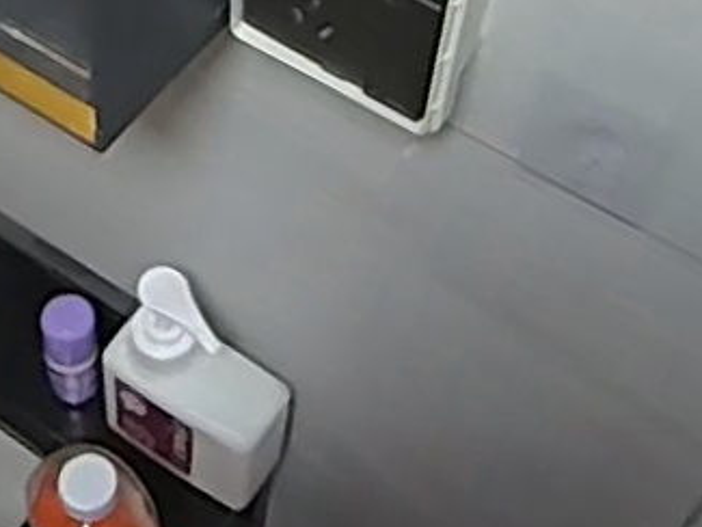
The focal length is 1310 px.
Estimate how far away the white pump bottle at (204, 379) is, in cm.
78.8
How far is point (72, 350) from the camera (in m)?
0.830
